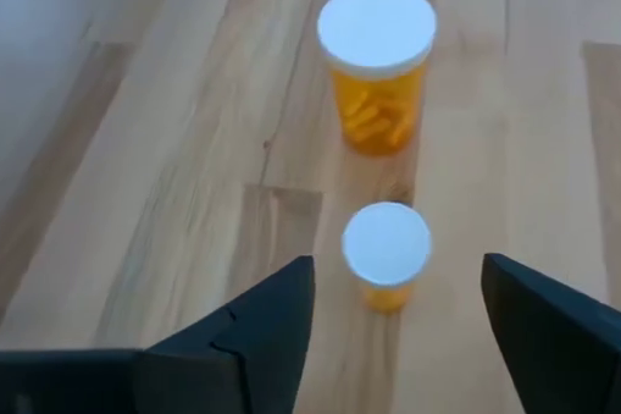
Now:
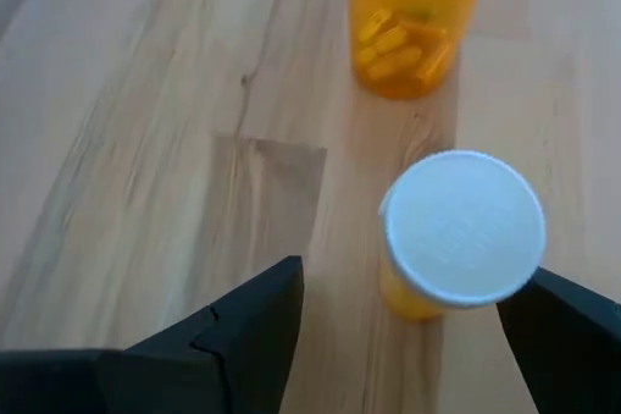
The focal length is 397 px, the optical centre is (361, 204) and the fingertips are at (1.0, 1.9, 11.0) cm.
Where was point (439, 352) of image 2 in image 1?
[397, 332]
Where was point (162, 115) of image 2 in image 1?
[209, 171]
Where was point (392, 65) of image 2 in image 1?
[369, 132]
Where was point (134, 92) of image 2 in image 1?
[190, 154]
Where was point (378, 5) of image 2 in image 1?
[359, 89]
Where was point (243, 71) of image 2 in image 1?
[264, 138]
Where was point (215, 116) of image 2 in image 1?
[245, 171]
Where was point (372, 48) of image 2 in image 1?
[355, 120]
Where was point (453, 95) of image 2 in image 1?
[415, 151]
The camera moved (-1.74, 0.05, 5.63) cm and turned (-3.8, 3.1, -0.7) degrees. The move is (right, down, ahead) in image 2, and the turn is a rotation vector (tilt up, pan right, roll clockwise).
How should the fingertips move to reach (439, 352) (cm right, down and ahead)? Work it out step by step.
Same point in image 1: (397, 332)
Lens distortion: small
Without the rotation = (397, 332) rotated by (3.8, -3.1, 0.7) degrees = (374, 303)
Disparity in x = 374 − 439 = -65 px
Pixels from centre = 374 − 361 = 13 px
Depth = (focal length × move right − pixels from centre × move ahead) ÷ disparity = (397 × (-1.74) − 13 × 5.63) ÷ (-65) = (-690.78 − 73.19) ÷ (-65) = -763.97 ÷ (-65) = 11.8 cm
Right of the camera = (x − centre x) × depth ÷ focal length = (439 − 361) × 11.8 ÷ 397 = 2.3 cm
Down from the camera = (y − centre y) × depth ÷ focal length = (352 − 204) × 11.8 ÷ 397 = 4.4 cm
Offset = (right, down, depth) − fingertips = (2.3, 4.4, 11.8) − (1.0, 1.9, 11.0) = (1.3, 2.5, 0.8) cm
If I closed now, would that point be between the fingertips? no
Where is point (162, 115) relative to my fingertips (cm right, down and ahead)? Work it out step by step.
Same point in image 1: (209, 171)
Lens distortion: small
Without the rotation = (209, 171) rotated by (3.8, -3.1, 0.7) degrees = (183, 141)
Disparity in y = 141 − 115 = 26 px
Pixels from centre = 141 − 204 = -63 px
Depth = (focal length × move down − pixels from centre × move ahead) ÷ disparity = (397 × 0.05 − (-63) × 5.63) ÷ 26 = (19.85 − (-354.69)) ÷ 26 = 374.54 ÷ 26 = 14.4 cm
Right of the camera = (x − centre x) × depth ÷ focal length = (162 − 361) × 14.4 ÷ 397 = -7.2 cm
Down from the camera = (y − centre y) × depth ÷ focal length = (115 − 204) × 14.4 ÷ 397 = -3.2 cm
Offset = (right, down, depth) − fingertips = (-7.2, -3.2, 14.4) − (1.0, 1.9, 11.0) = (-8.2, -5.1, 3.4) cm
If I closed now, would that point be between the fingertips? no
